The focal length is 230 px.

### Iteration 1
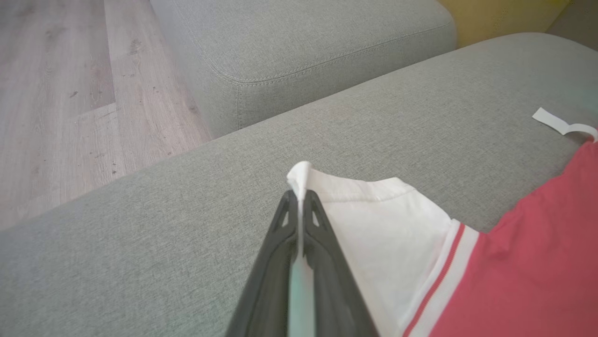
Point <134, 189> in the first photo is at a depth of 21 cm.
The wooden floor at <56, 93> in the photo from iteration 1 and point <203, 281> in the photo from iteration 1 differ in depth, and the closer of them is point <203, 281> in the photo from iteration 1.

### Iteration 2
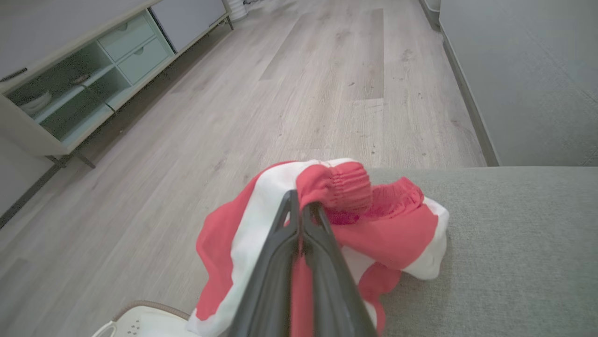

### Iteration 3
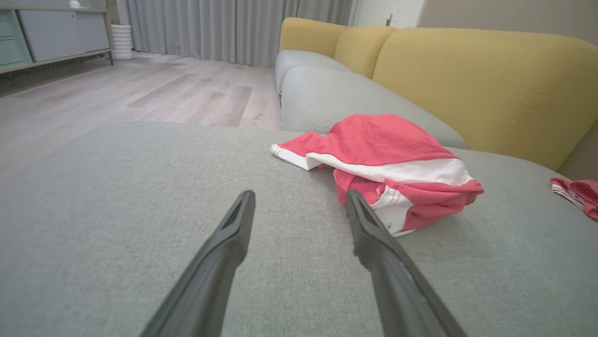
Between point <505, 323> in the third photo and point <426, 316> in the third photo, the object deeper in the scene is point <505, 323> in the third photo.
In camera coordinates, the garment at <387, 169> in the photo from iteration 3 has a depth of 26 cm.
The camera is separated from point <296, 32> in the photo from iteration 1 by 38 cm.
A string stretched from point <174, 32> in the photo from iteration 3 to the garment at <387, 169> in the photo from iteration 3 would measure 399 cm.
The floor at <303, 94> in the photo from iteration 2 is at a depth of 118 cm.
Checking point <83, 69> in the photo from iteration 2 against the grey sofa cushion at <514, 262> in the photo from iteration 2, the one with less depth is the grey sofa cushion at <514, 262> in the photo from iteration 2.
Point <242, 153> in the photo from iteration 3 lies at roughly 35 cm from the camera.
